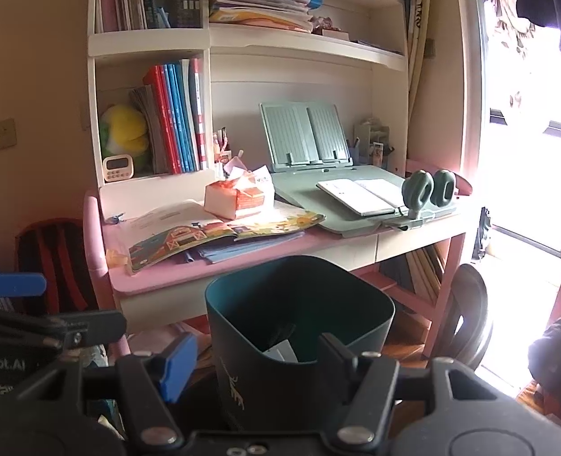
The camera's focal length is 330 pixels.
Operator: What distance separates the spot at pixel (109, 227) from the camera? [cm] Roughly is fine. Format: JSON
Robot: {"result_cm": 72}
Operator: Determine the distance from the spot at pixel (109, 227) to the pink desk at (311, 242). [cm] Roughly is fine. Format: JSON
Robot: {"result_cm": 47}
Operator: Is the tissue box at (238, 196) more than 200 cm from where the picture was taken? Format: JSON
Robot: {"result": false}
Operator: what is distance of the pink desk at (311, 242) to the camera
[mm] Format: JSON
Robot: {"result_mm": 642}
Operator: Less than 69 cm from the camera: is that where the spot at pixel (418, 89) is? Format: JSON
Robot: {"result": false}
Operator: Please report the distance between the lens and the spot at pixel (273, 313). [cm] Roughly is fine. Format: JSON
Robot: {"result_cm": 58}
